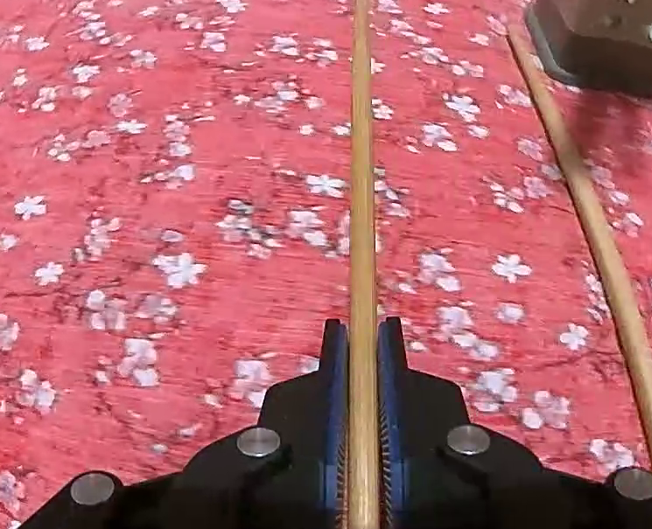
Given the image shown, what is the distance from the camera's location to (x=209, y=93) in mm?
182

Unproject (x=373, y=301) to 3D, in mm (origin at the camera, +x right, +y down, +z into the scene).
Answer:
(12, 9, 133)

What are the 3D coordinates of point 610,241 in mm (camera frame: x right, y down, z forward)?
(88, -5, 152)

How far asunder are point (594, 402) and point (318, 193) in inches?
3.91

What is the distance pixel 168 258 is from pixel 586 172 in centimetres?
13.9

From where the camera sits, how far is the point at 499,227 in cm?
15.7

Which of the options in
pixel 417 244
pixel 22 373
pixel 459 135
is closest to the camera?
pixel 22 373

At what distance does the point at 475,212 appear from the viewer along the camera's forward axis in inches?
6.28

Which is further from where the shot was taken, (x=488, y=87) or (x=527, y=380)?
(x=488, y=87)

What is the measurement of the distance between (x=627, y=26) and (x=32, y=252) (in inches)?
8.84

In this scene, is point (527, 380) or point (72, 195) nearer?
point (527, 380)

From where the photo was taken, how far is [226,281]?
0.143 meters

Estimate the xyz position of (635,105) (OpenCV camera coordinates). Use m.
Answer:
(0.130, -0.064, 0.193)

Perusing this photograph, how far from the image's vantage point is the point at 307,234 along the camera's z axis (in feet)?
0.501

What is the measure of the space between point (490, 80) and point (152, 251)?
0.458 ft

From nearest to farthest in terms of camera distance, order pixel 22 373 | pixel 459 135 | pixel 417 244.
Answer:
1. pixel 22 373
2. pixel 417 244
3. pixel 459 135

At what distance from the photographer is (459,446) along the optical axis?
75 mm

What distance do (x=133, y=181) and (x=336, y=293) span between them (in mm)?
73

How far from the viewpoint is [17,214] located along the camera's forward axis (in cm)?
15.1

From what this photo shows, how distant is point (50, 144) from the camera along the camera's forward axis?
166 millimetres

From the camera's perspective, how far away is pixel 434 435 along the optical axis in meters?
0.079

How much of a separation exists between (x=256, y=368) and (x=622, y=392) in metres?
0.097

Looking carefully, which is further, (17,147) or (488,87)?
(488,87)
